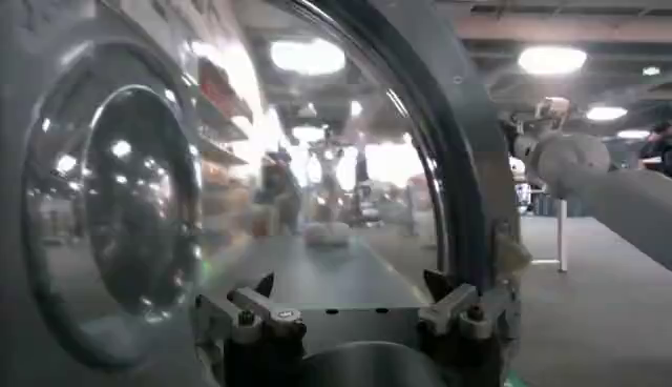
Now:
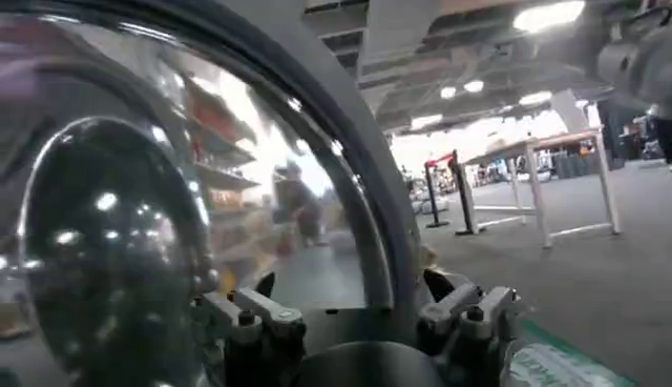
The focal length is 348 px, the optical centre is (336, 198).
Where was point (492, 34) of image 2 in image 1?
[499, 65]
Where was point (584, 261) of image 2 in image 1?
[527, 289]
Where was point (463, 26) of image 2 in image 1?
[472, 52]
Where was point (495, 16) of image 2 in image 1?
[503, 49]
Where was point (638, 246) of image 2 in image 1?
[576, 285]
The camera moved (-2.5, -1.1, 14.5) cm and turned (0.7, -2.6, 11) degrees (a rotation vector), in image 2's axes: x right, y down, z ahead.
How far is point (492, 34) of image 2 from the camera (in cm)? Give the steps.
Same point in image 1: (499, 65)
Lens distortion: small
Without the rotation = (499, 65) rotated by (-0.7, 2.6, -11) degrees = (489, 37)
Disparity in x = 489 − 492 = -3 px, too small to triangulate
Depth by eye ≈ 680.8 cm
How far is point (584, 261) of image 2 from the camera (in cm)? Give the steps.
Same point in image 1: (527, 289)
Lens distortion: small
Without the rotation = (527, 289) rotated by (-0.7, 2.6, -11) degrees = (563, 255)
Disparity in x = 563 − 584 = -21 px
Pixels from centre = 563 − 336 = 227 px
Depth = (focal length × move right − pixels from centre × move ahead) ÷ disparity = (348 × (-2.5) − 227 × 14.5) ÷ (-21) = (-870 − 3291.5) ÷ (-21) = -4161.5 ÷ (-21) = 198.2 cm
